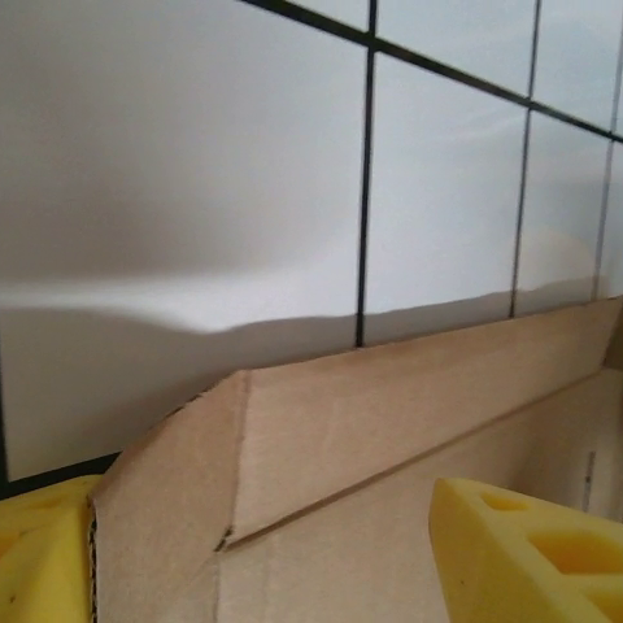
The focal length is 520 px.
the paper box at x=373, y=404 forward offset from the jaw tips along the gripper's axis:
5.7 cm
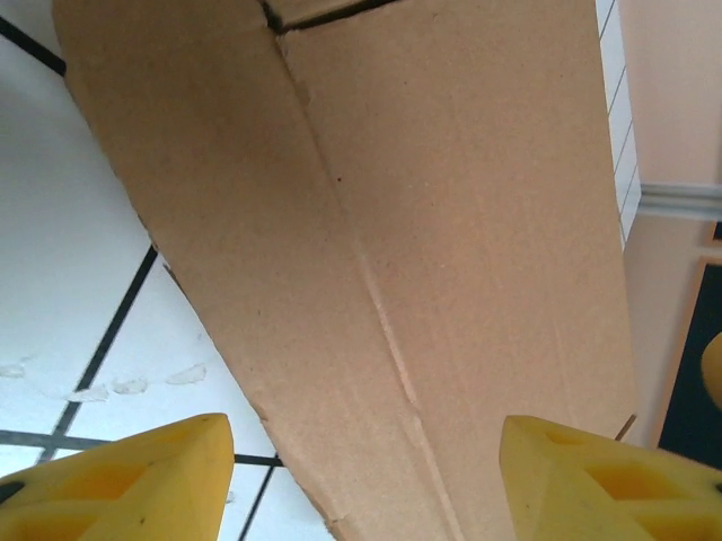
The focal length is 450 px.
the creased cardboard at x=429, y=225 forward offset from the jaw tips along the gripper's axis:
7.7 cm
